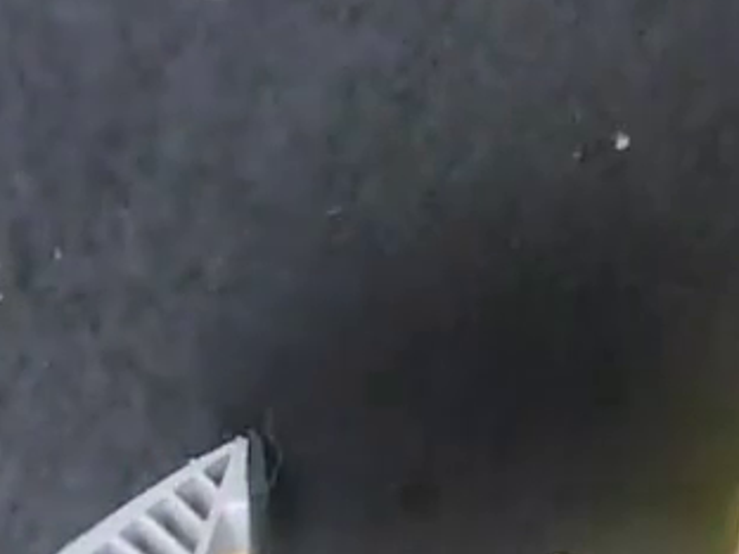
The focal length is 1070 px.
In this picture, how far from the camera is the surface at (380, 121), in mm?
140 millimetres
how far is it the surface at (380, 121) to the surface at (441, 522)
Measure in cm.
5.7 centimetres
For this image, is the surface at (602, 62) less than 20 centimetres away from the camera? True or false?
True
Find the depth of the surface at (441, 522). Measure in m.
0.152 metres
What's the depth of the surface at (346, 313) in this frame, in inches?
5.7 inches
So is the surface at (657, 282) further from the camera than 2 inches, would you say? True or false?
True
